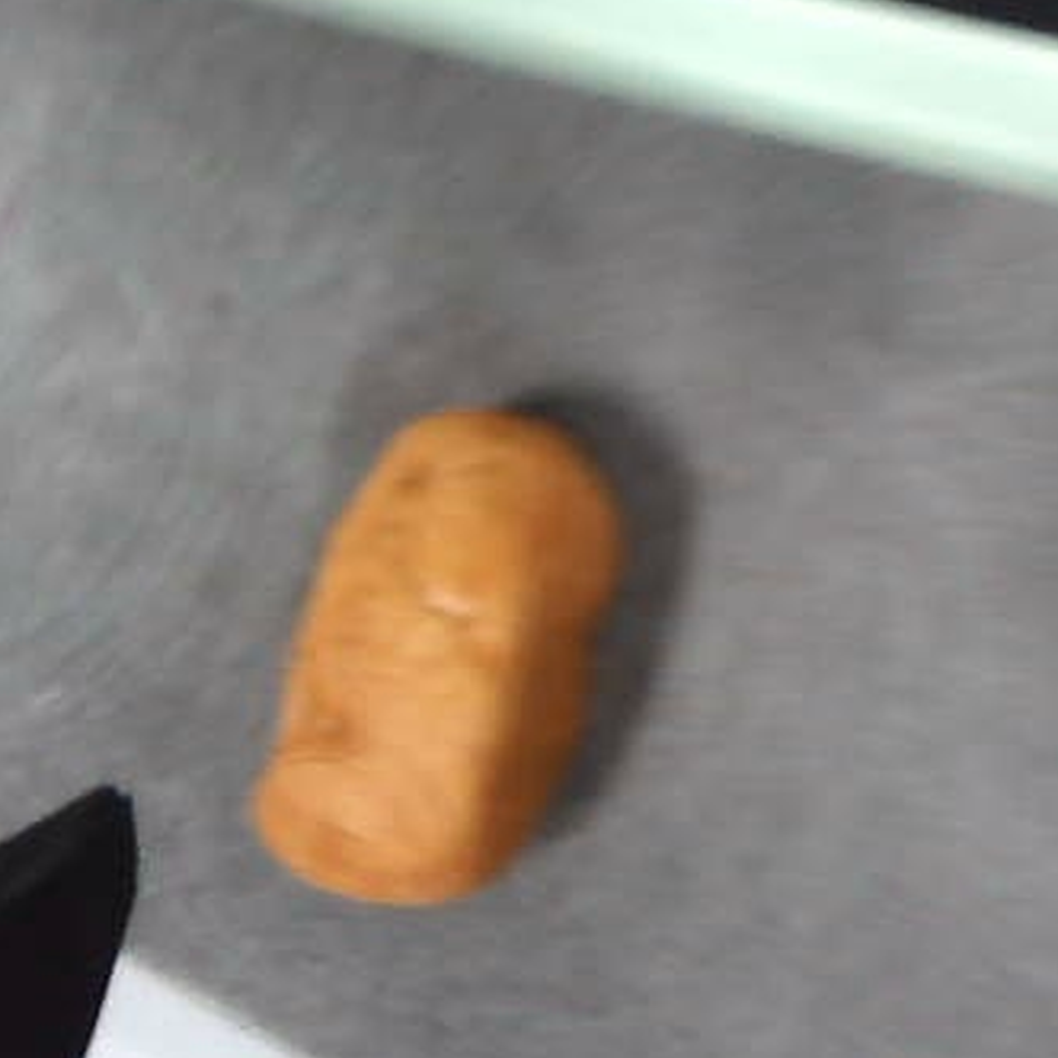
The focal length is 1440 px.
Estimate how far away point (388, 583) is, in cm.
25.2
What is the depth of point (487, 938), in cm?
28.9
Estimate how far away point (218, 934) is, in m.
0.311
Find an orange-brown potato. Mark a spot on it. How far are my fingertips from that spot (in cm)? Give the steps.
Where the fingertips would meet: at (635, 831), depth ≈ 12.3 cm
Orange-brown potato: at (439, 679), depth ≈ 24.8 cm
Ahead = object depth - fingertip depth = 24.8 - 12.3 = 12.5 cm
Right of the fingertips ≈ -3.3 cm
Down from the fingertips ≈ 0.4 cm
Straight-line distance = √(ahead² + right² + down²) = √(12.5² + (-3.3)² + 0.4²) = 12.9 cm
